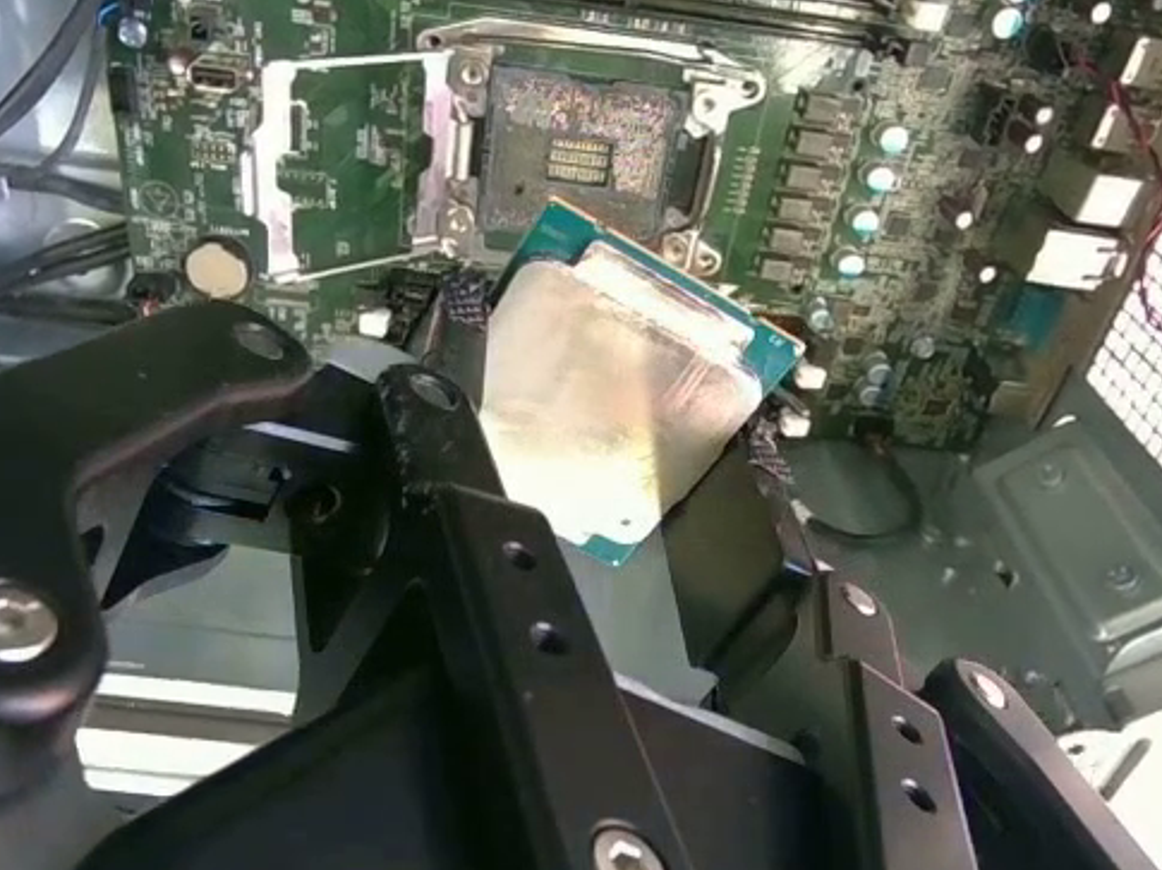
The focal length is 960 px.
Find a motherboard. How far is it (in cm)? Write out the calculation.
Pixel: (832, 99)
Edges: (125, 167), (1148, 167)
Size in pixels = 1148 - 125 = 1023 px
Real size: about 30.7 cm
Depth = focal length * real size / size in pixels = 960 * 30.7 / 1023 = 28.8 cm
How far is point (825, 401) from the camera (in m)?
0.343
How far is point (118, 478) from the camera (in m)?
0.081
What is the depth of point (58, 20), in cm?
28.6
